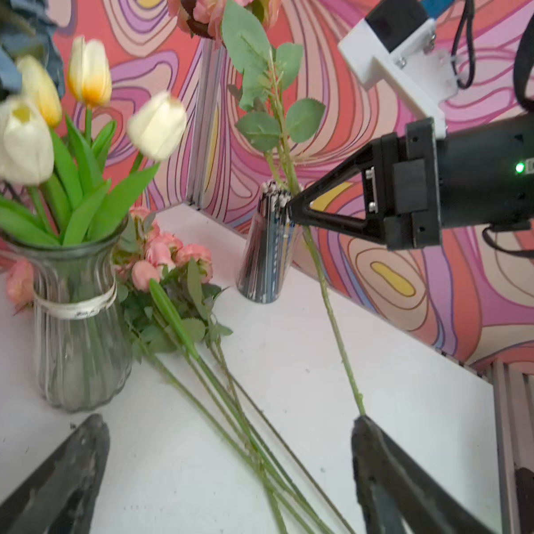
Along the gripper's pointing direction, the vase at (77, 332) lies ahead of the fingertips by 165 millimetres.
